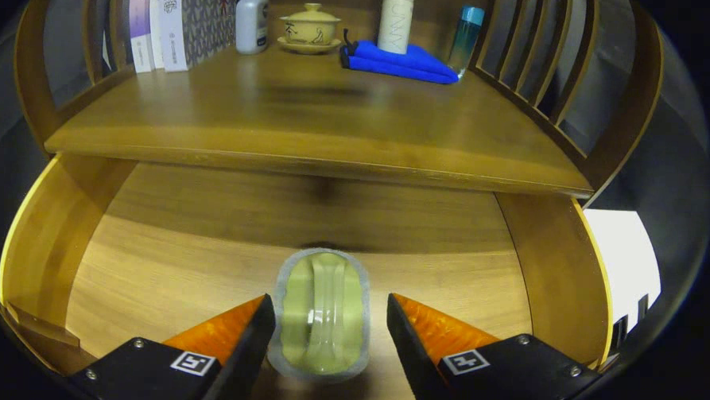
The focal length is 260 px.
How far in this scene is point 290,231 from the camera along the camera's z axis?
23.5 centimetres

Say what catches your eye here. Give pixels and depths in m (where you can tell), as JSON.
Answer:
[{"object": "green oval dish", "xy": [322, 315], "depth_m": 0.151}, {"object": "lidded cup", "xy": [310, 27], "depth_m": 0.247}, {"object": "blue cloth", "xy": [401, 63], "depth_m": 0.265}, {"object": "open drawer", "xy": [43, 235]}, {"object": "worktop", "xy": [306, 123], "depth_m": 0.169}]

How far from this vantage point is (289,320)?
0.15m

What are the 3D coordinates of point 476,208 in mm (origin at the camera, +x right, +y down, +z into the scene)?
(153, 14, 301)

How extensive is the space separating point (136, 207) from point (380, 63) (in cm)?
33.7

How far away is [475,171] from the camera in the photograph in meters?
0.16

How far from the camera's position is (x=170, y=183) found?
24.4 cm

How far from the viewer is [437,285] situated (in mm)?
223

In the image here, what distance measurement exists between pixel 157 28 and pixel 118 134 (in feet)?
0.60

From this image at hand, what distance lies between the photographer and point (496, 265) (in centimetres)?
24.7

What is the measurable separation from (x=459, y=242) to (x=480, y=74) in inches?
13.48

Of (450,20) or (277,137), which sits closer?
(277,137)

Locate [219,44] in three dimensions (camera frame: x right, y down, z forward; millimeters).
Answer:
(-186, -251, 267)

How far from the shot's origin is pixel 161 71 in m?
0.22

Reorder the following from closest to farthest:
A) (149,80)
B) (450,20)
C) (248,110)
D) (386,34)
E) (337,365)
(337,365), (248,110), (149,80), (386,34), (450,20)

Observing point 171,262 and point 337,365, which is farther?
point 171,262

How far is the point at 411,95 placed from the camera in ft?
0.78

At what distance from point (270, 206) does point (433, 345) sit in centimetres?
20.9
